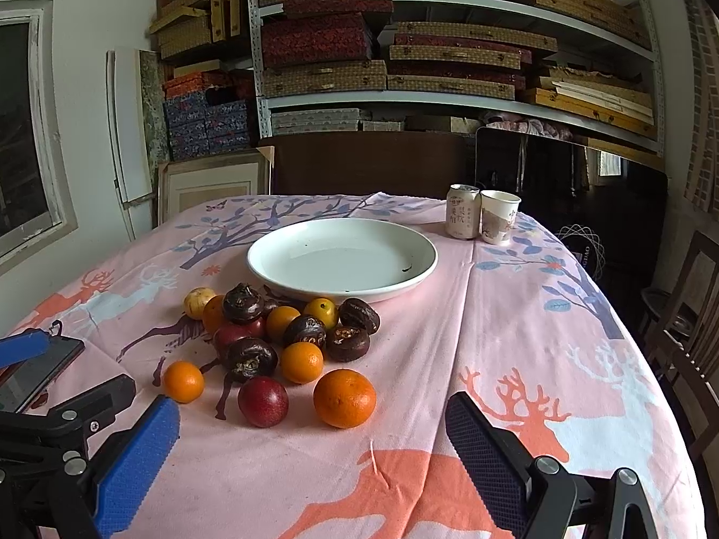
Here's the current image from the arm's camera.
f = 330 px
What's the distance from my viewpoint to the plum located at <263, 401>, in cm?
23.0 centimetres.

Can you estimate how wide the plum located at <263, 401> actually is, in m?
0.038 metres.

